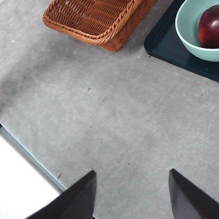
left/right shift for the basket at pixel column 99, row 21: Left 65 mm
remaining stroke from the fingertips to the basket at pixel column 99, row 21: 408 mm
